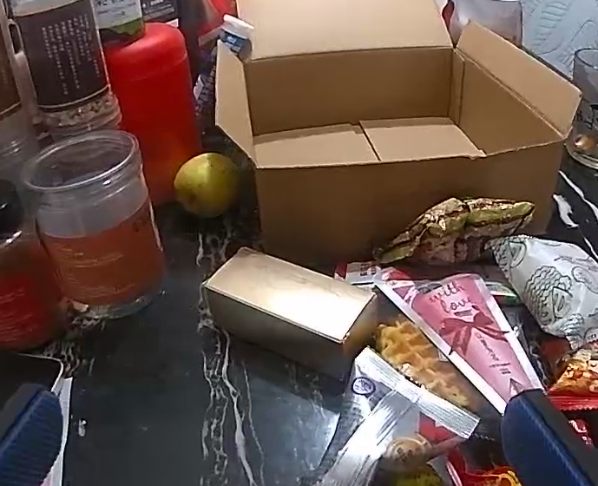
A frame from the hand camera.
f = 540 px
Is it more than 60 cm from the camera to the black marble table at pixel column 193, row 411? (yes/no)
Answer: no
How much is the distance from the gold box at pixel column 289, row 311 to the pink waffle packet at pixel column 454, row 338? In centimeters, please.
Answer: 9.6
Compare the red canister at pixel column 154, row 88 with the pink waffle packet at pixel column 454, row 338: which one is closer to the camera?
Answer: pink waffle packet
Give me the range from the camera to the white-green packet at pixel column 567, row 284. In centimeters, please.
Answer: 29.5
Depth to the yellow fruit at pixel column 207, row 184, please. In centimeters, please.
Answer: 42.7
distance from camera to the gold box at pixel column 289, row 311? In centimeters, please.
Answer: 31.0
Work out which of the surface at column 128, row 344 and the surface at column 549, row 234 is closer to the camera.
Answer: surface at column 128, row 344
Tell me how far into the scene the surface at column 480, row 63 sits, measured from the camera. In centimeters, please.
Answer: 49.2
